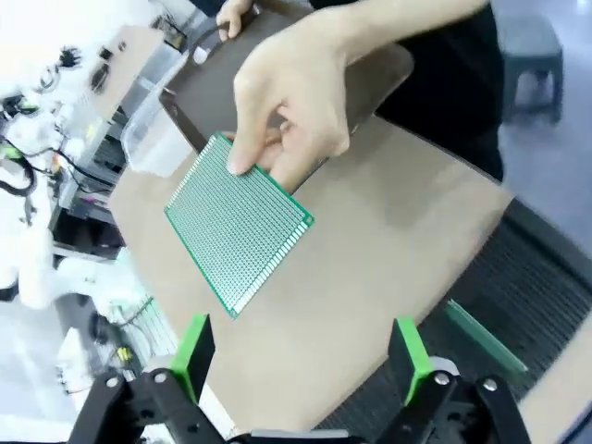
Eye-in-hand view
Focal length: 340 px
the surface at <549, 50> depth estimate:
0.79 metres
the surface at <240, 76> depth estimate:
0.23 metres
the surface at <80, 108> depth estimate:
1.88 metres
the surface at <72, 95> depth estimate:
2.13 metres
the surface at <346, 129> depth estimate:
0.26 metres
